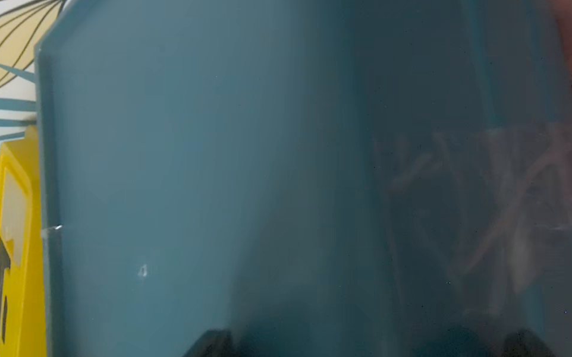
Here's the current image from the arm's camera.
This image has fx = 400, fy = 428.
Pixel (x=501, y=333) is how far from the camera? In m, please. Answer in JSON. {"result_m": 0.100}
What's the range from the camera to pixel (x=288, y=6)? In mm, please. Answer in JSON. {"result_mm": 83}
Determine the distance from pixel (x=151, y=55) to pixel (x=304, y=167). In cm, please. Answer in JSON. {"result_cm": 8.3}
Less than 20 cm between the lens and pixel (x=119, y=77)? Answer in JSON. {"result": true}
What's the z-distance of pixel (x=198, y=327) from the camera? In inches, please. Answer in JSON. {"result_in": 4.8}
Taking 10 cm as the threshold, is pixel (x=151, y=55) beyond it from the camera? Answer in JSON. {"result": true}
